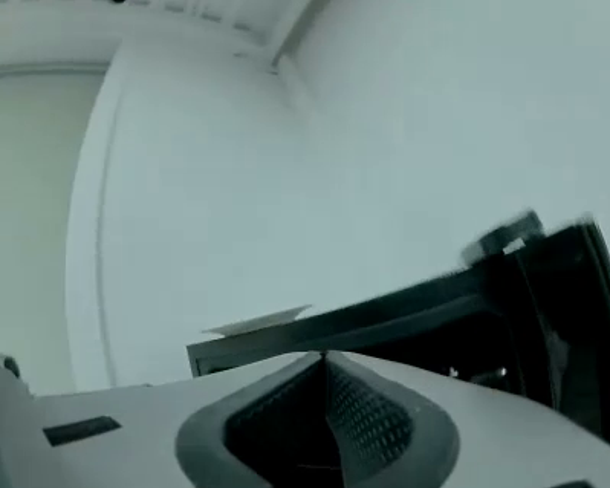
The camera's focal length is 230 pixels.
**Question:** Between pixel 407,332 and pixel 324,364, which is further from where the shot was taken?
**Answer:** pixel 407,332

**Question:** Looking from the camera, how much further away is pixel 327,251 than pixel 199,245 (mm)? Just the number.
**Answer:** 265

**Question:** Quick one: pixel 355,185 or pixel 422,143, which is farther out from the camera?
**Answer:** pixel 355,185

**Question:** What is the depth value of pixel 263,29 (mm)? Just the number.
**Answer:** 1309

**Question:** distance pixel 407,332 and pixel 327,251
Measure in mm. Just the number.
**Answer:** 846

